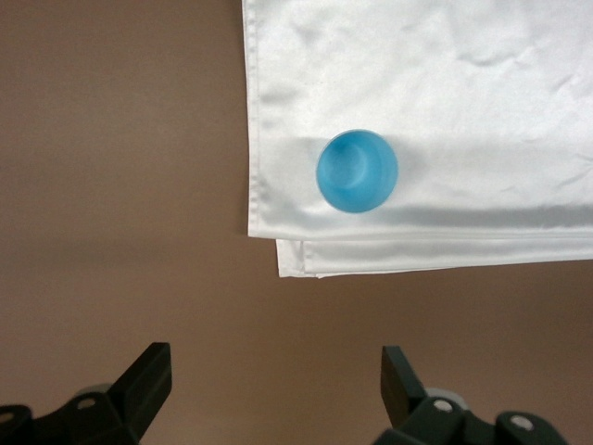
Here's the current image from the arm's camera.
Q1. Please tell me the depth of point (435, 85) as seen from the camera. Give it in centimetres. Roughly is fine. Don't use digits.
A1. Thirty-nine centimetres.

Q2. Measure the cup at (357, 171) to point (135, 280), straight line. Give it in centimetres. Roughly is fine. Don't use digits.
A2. Twenty-nine centimetres.

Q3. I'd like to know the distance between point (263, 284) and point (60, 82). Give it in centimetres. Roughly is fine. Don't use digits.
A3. Thirty-one centimetres.

